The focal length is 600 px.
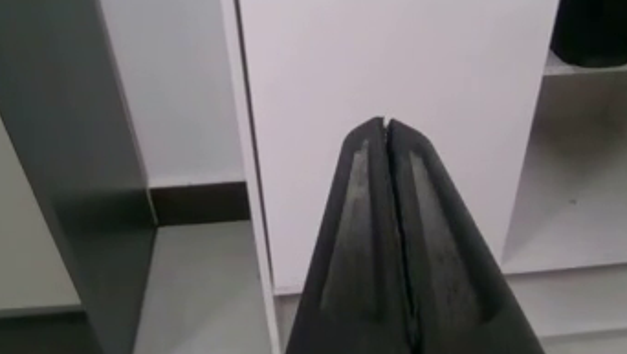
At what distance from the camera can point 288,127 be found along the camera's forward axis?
516mm

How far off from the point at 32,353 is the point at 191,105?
36.4 cm

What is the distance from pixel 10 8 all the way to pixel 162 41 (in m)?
0.259

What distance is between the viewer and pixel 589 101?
831 mm

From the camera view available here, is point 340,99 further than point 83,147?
No

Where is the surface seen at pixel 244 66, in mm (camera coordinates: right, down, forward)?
(-55, -89, 481)

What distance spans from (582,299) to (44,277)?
62.6 cm

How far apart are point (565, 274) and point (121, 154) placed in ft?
1.950

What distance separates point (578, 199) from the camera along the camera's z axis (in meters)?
0.724

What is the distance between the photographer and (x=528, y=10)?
0.459 metres

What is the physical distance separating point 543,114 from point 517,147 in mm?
338

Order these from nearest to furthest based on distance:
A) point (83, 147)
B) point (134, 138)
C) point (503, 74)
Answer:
point (503, 74)
point (83, 147)
point (134, 138)

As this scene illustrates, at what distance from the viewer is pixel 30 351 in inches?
28.79

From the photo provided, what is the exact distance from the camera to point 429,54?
480 mm

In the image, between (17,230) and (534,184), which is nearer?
(17,230)

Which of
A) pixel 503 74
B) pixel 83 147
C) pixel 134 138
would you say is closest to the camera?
pixel 503 74

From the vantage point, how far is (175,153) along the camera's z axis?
86.0cm

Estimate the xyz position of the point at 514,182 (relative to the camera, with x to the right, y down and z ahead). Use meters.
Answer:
(0.194, 0.005, 0.567)

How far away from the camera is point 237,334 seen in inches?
30.23

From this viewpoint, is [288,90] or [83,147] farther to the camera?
[83,147]

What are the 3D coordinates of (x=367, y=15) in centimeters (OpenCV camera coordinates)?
(4.2, -12.5, 45.8)

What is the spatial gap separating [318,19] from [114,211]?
0.408 meters

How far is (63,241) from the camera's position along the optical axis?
584 millimetres
